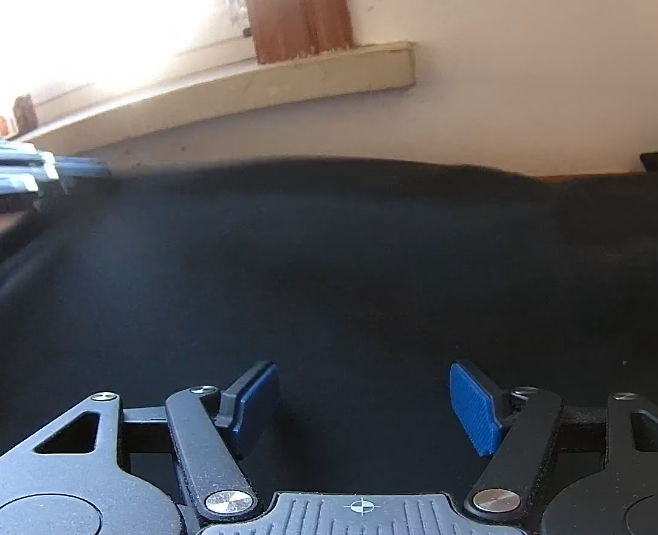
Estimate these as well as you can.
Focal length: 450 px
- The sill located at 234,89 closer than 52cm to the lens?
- Yes.
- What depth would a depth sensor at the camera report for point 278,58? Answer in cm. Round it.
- 31cm.
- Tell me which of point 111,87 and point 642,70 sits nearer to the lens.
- Point 642,70.
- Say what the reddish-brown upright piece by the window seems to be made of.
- Wood
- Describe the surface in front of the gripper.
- It is a broad black surface that looks like a sheet of fabric or similar covering, set below a window.
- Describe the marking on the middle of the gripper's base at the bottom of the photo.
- It is a small white circle with a cross through it, like a target.
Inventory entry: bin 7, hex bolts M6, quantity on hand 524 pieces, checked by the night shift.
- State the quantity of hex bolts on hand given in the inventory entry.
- 524 pieces
